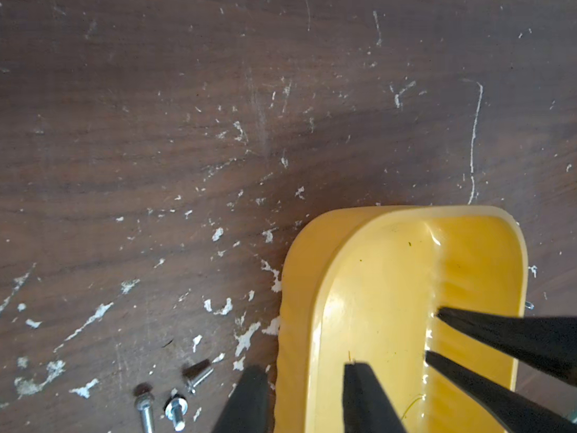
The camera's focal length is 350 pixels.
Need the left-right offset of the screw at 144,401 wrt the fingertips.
Left: 3.3 inches
